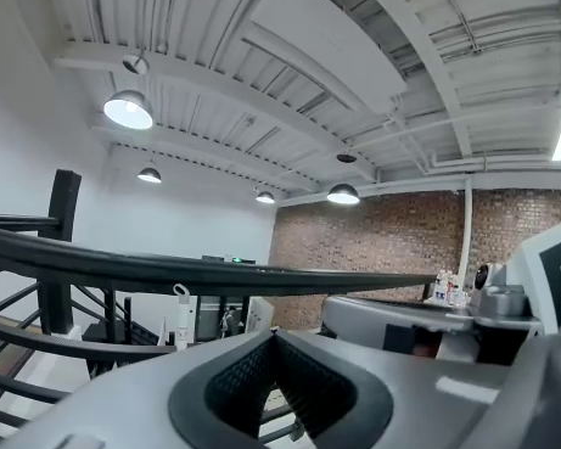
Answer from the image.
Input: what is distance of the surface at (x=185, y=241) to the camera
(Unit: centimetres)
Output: I'd estimate 489.3 cm.
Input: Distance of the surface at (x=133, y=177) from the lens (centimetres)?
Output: Roughly 407.3 cm from the viewpoint.
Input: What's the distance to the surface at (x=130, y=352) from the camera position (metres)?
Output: Looks like 0.267 m.
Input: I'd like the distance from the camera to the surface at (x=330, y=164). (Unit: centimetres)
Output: Somewhere near 413.4 cm.
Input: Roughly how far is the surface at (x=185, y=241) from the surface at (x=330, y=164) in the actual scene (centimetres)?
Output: ~436.5 cm
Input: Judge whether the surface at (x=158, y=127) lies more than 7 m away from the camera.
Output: no
